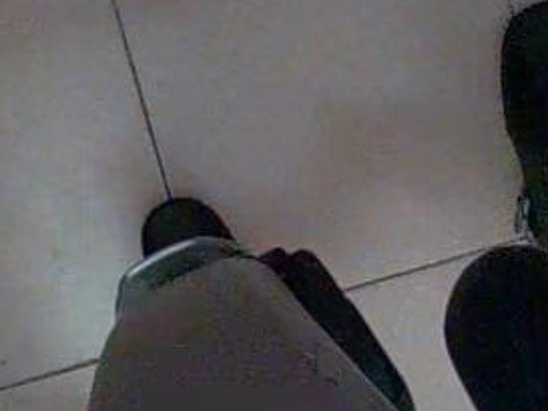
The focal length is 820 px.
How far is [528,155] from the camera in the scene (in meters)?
0.62

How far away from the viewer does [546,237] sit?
0.62m

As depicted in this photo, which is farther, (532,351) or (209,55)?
(209,55)

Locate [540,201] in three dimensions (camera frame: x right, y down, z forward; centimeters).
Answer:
(18.6, -0.3, 61.4)

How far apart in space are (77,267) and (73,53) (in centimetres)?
16.3

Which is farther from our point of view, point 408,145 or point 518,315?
point 408,145

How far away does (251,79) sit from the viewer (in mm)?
616

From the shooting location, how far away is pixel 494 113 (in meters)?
0.65

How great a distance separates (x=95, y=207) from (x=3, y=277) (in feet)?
0.30

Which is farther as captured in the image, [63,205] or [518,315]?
[63,205]

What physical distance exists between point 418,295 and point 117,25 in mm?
311

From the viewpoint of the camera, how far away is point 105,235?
61.2 cm

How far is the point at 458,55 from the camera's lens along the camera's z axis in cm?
63.8

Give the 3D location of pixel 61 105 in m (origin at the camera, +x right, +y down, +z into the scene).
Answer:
(-0.161, -0.077, 0.597)

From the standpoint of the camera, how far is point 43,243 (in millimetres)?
605

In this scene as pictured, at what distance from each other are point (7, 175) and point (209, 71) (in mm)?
173

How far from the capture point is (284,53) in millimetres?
618
